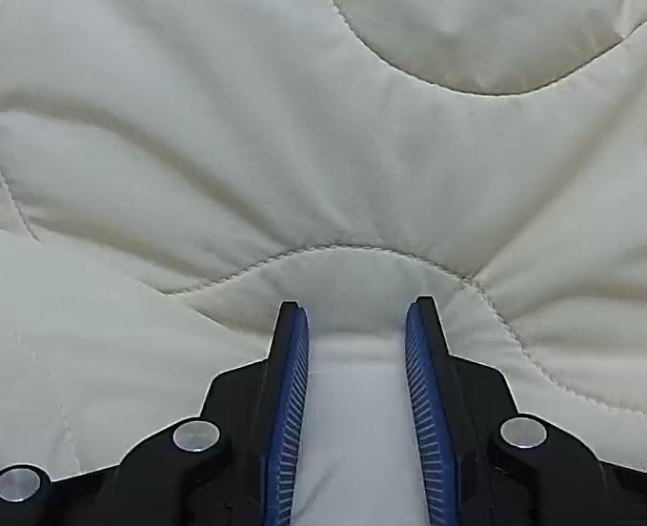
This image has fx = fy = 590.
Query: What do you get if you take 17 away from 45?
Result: 28
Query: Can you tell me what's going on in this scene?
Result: A black gripper with two blue-padded fingers reaches in from the bottom of the view. Behind it, off-white padded fabric with curved lines of stitching fills the frame, with soft folds and wrinkles.
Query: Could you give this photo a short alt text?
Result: A two-fingered gripper is held open over pale quilted fabric.
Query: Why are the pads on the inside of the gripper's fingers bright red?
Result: They aren't red; they're blue.
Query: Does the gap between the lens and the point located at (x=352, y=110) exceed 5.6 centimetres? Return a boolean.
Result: True
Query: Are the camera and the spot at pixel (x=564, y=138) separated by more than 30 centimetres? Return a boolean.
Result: False
